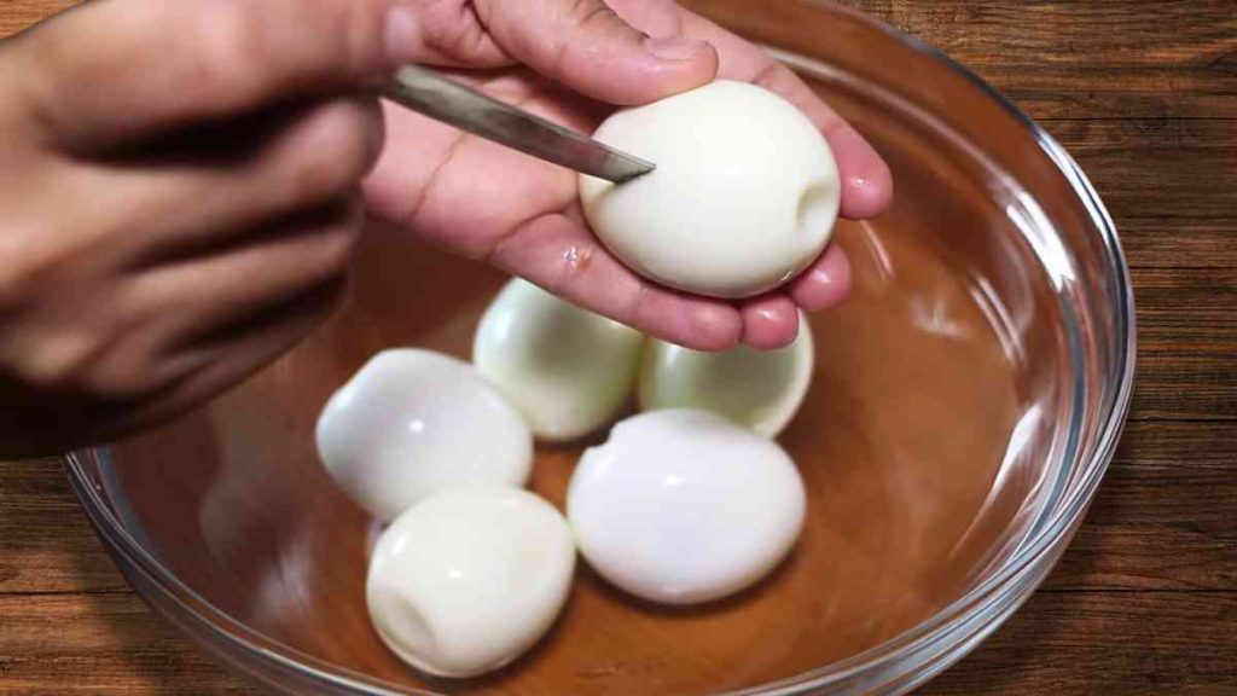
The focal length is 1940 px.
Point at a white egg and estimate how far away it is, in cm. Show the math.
Location: (716, 192)
Opposite edges: (580, 195), (837, 187)
Size in pixels = sqrt((837 - 580)^2 + (195 - 187)^2) = 257 px
True size: about 5.3 cm
Depth = focal length * true size / size in pixels = 1940 * 5.3 / 257 = 40.0 cm
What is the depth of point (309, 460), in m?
0.481
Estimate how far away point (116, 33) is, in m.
0.262
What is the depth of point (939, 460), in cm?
47.6
